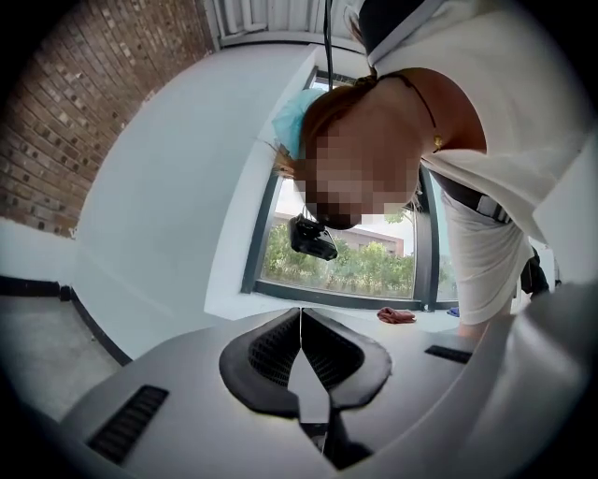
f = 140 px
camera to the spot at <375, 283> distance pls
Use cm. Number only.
69.8

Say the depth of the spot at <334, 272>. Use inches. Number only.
27.6

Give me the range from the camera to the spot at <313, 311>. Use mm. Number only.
96

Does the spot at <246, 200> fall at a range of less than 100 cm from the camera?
yep

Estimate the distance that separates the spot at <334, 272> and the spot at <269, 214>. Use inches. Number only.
16.9

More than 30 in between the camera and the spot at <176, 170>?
nope

